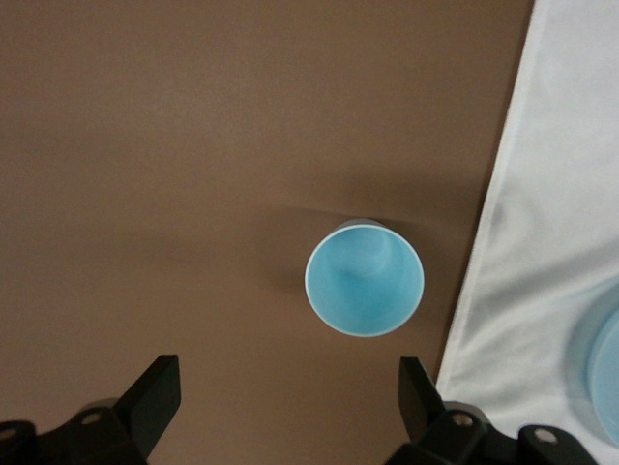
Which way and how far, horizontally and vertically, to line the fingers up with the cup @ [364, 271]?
55 mm to the right; 17 mm up
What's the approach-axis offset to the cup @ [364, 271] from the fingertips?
168 mm
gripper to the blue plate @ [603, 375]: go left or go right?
right
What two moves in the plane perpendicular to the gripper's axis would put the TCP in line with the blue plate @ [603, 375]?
265 mm to the right; 73 mm down
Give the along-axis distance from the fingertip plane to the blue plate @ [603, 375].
157 mm
